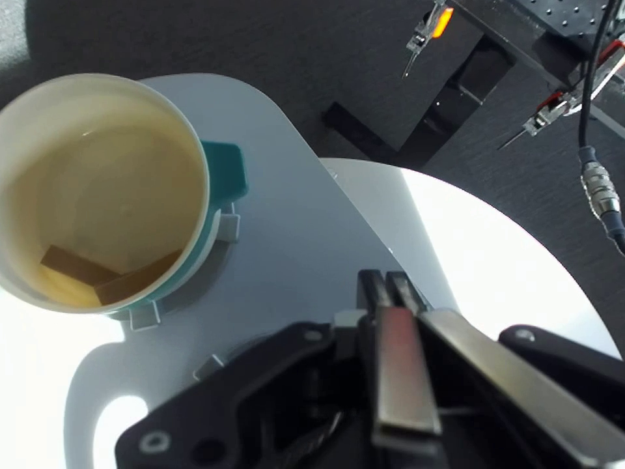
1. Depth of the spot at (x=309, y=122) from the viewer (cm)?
approx. 158.7 centimeters
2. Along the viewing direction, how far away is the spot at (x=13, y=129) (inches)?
approx. 9.7 inches
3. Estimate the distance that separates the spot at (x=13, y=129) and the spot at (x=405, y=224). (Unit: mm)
approx. 616 millimeters
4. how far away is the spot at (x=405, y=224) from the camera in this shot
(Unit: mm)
approx. 778 millimeters
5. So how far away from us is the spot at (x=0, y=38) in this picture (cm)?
approx. 157.0 centimeters
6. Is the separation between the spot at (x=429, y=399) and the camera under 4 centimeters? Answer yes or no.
no
